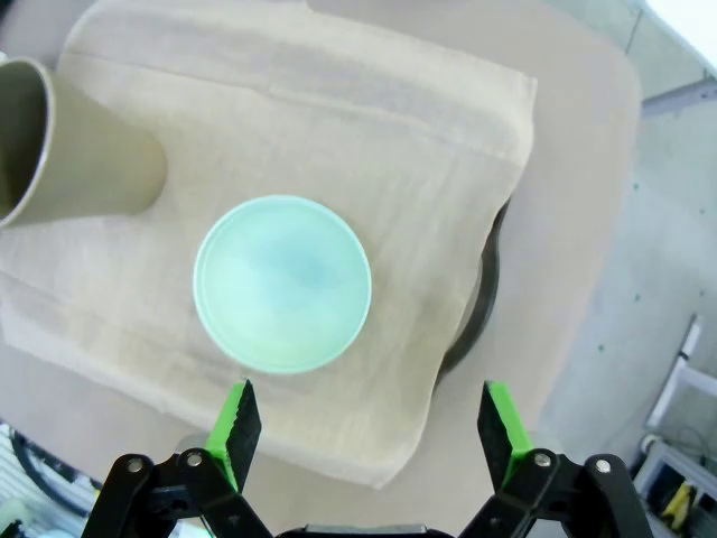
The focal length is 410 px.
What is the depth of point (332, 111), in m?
0.29
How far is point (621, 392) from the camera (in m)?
1.30
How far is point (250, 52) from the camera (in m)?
0.28
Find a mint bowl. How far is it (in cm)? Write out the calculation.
Location: (280, 281)
Edges: (193, 284), (371, 284)
Size in pixels = 371 - 193 = 178 px
True size: about 11.4 cm
Depth = focal length * true size / size in pixels = 410 * 11.4 / 178 = 26.3 cm
